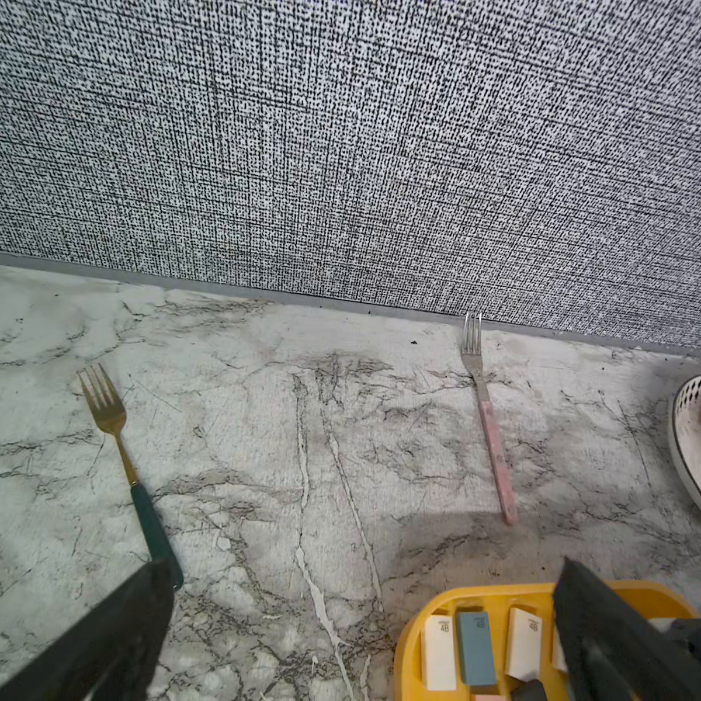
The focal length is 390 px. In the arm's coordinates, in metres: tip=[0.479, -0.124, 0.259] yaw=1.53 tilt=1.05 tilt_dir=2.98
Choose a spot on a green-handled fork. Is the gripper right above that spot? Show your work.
Green-handled fork: pixel (145, 516)
Where the gripper would land: (288, 609)
Error right in the image ≈ -0.115 m
Error up in the image ≈ 0.057 m
Image right, in the arm's axes = (cos(yaw), sin(yaw)) = (cos(1.53), sin(1.53)) = (0.041, 0.999)
Image up, in the arm's axes = (-sin(yaw), cos(yaw)) = (-0.999, 0.041)
Move = error right × image right + error up × image up = -0.115 × (0.041, 0.999) + 0.057 × (-0.999, 0.041) = (-0.062, -0.113) m
New position = tip + move = (0.479, -0.124) + (-0.062, -0.113) = (0.417, -0.237) m
Length of the move = √((-0.062)² + (-0.113)²) = 0.129 m
Lined up (within 0.02 m)? 0.129 ≥ 0.02, so no
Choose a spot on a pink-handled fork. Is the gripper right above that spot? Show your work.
Pink-handled fork: pixel (495, 448)
Where the gripper would land: (288, 609)
Error right in the image ≈ 0.192 m
Error up in the image ≈ 0.129 m
Image right, in the arm's axes = (cos(yaw), sin(yaw)) = (cos(1.53), sin(1.53)) = (0.041, 0.999)
Image up, in the arm's axes = (-sin(yaw), cos(yaw)) = (-0.999, 0.041)
Move = error right × image right + error up × image up = 0.192 × (0.041, 0.999) + 0.129 × (-0.999, 0.041) = (-0.121, 0.197) m
New position = tip + move = (0.479, -0.124) + (-0.121, 0.197) = (0.358, 0.073) m
Length of the move = √((-0.121)² + 0.197²) = 0.231 m
Lined up (within 0.02 m)? 0.231 ≥ 0.02, so no
